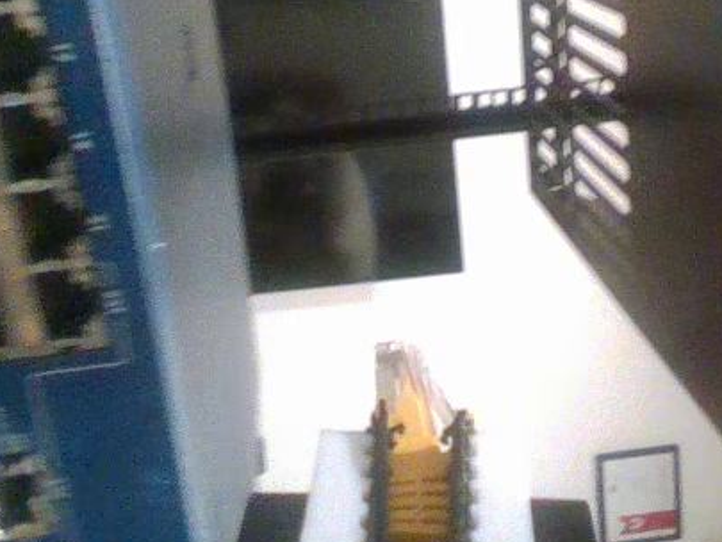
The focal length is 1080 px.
Range to the blue switch at x=88, y=245? [centimetres] Leave out the unit. 18
is the point at x=642, y=16 further away than 90 centimeters from cam no
What's the range from the camera to the point at x=359, y=38? [centimetres] Leave out the unit. 109
